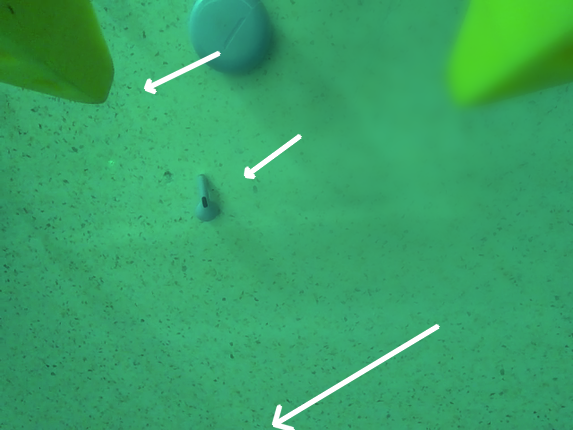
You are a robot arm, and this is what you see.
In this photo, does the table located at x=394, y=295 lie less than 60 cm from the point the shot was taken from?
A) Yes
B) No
A
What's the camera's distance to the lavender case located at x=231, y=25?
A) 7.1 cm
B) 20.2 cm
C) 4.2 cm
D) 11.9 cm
B
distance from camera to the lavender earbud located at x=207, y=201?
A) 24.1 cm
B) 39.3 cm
A
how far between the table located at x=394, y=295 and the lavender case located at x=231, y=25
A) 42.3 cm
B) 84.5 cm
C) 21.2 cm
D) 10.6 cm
C
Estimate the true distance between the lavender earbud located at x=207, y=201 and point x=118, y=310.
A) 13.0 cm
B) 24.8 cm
A
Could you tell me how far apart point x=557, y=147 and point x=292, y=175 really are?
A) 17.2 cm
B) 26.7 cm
A
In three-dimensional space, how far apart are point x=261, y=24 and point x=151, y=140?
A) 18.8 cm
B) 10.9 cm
B
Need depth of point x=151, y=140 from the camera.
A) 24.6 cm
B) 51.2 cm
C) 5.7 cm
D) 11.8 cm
A
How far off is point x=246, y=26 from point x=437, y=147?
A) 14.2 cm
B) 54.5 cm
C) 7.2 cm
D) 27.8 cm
A
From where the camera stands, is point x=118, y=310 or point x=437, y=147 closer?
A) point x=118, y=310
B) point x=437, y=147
B
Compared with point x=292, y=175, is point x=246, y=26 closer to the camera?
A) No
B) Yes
B
